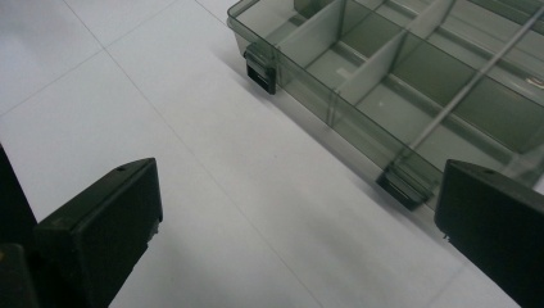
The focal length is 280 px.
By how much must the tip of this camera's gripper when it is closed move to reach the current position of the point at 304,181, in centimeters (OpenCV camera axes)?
(1.2, 1.1, 6.7)

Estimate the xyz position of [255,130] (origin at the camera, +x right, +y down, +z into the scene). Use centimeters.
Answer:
(-1.1, -1.6, 19.8)

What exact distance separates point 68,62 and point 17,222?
0.140 metres

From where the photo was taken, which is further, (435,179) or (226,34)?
(226,34)

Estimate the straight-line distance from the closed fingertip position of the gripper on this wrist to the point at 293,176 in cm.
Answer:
7.0

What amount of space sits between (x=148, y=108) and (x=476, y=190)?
0.693 ft

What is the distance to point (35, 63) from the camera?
9.76 inches

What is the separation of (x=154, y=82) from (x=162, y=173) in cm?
8.1

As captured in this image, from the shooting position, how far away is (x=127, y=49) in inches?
9.58

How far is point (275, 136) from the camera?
0.194 m

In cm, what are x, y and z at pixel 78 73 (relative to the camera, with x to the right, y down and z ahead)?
(-16.6, -6.9, 23.8)

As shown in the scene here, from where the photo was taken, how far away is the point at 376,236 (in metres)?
0.161

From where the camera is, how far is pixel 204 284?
161mm

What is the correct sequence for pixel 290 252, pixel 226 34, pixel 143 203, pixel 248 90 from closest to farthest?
pixel 143 203
pixel 290 252
pixel 248 90
pixel 226 34

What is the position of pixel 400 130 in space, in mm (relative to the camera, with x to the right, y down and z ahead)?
(87, -16, 186)

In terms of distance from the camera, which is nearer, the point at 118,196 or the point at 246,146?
the point at 118,196

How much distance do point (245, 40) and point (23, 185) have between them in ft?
0.623

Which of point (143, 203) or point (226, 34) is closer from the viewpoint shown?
point (143, 203)

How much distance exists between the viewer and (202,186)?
0.609 ft

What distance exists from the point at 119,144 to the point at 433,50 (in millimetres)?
219

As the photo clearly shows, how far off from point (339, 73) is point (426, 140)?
7.7 centimetres

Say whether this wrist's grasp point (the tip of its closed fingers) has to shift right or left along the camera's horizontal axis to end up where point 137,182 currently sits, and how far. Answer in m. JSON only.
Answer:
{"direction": "left", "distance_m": 0.046}

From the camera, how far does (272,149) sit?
19.1 cm

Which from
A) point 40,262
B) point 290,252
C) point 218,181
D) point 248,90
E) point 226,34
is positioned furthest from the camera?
point 226,34

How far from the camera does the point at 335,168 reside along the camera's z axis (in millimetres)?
180

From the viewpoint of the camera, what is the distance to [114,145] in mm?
206

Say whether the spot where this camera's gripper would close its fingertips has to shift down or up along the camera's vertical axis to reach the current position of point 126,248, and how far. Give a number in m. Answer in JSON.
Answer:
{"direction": "down", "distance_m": 0.018}
